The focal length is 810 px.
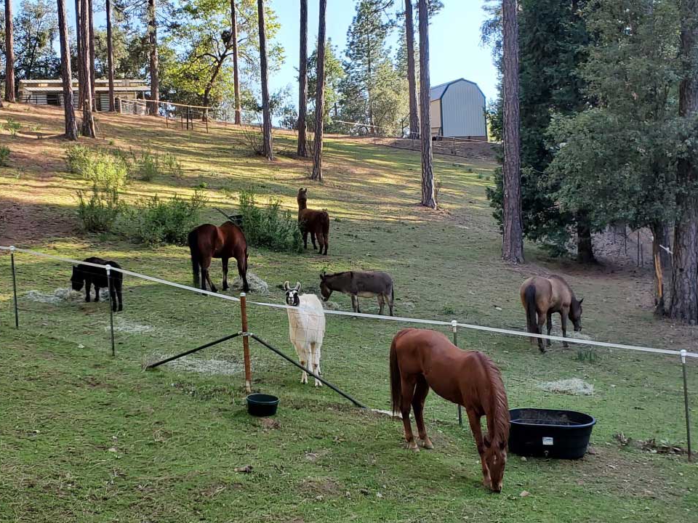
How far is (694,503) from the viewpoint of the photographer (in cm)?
722

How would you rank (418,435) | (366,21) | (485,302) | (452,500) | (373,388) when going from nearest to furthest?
(452,500) < (418,435) < (373,388) < (485,302) < (366,21)

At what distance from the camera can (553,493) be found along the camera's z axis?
7.03 metres

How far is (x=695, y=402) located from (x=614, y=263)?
15.7 meters

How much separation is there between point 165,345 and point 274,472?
171 inches

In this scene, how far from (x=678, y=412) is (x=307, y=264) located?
9308 mm

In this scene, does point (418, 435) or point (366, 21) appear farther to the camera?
point (366, 21)

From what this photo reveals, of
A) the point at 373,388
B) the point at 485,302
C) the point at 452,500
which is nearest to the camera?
the point at 452,500

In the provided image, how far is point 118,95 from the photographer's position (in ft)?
165

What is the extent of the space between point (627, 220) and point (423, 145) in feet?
37.9

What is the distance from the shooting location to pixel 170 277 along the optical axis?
14.9 metres

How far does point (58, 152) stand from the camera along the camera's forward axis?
83.3 ft

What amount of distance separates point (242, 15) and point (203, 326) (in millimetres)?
41515

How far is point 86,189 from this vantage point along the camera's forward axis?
68.4 feet

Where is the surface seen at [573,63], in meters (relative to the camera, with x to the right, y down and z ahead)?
(6.35, -5.65, 23.71)

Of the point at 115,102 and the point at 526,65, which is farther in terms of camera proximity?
the point at 115,102

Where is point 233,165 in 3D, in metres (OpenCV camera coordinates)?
(-4.40, -3.66, 30.67)

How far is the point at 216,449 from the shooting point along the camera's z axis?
7.23 meters

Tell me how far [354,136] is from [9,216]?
35.2m

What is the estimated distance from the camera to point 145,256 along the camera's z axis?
53.9 ft

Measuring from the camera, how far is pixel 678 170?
1782 centimetres

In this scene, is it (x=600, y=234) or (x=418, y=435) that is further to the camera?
(x=600, y=234)

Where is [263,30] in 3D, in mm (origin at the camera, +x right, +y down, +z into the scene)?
(-3646, -9810, 34296)
